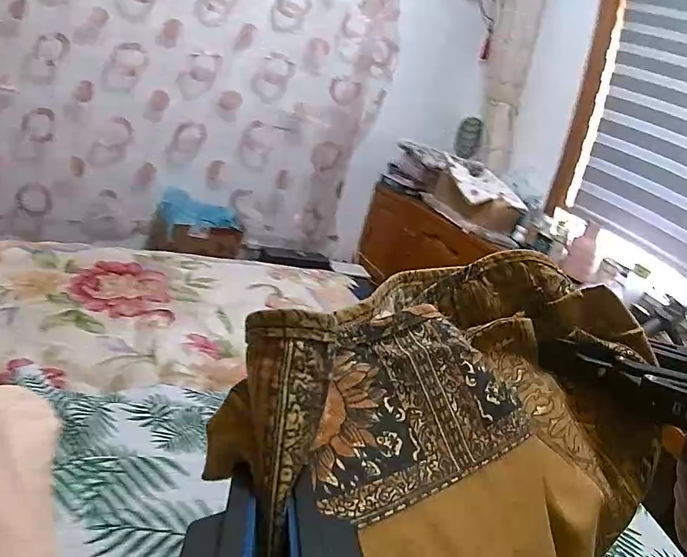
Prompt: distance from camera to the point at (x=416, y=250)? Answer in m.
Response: 2.133 meters

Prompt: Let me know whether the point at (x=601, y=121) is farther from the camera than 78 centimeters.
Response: yes

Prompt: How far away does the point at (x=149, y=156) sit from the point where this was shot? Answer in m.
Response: 1.815 meters

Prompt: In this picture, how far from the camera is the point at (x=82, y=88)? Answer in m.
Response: 1.560 meters

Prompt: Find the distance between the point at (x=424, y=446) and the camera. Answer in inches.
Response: 5.3 inches

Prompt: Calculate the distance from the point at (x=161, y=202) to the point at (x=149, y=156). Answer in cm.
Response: 21.4 centimeters

